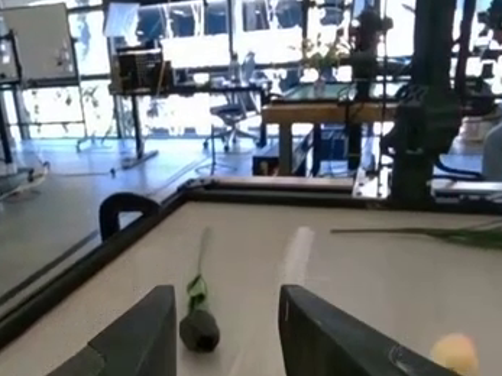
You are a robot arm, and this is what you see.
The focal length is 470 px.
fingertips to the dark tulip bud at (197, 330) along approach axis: 24.6 cm
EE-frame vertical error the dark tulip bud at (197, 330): down 16.2 cm
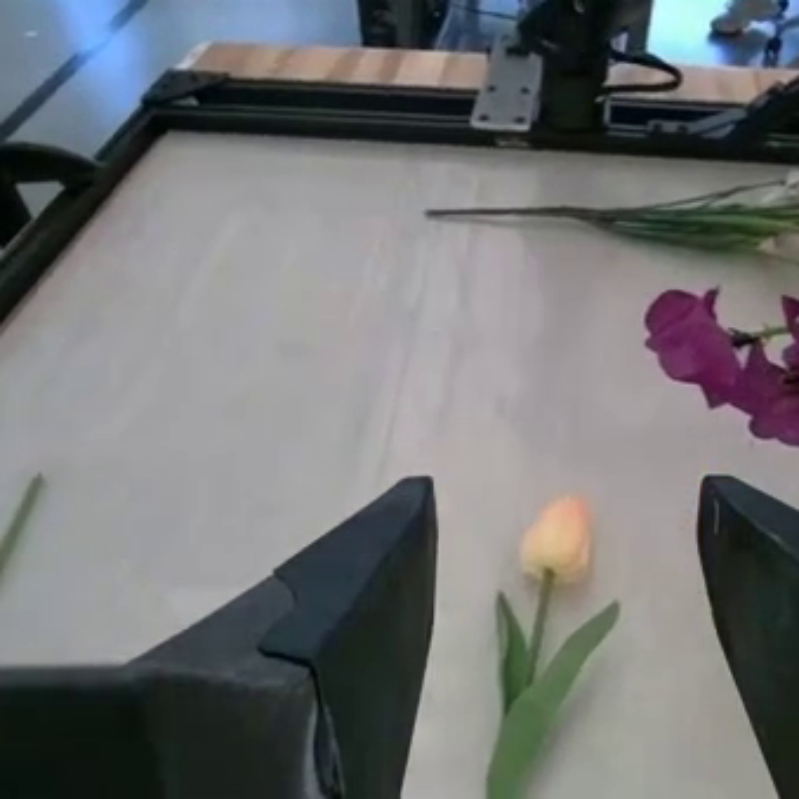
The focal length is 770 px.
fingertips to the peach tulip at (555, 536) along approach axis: 21.5 cm
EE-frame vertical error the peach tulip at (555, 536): down 13.4 cm
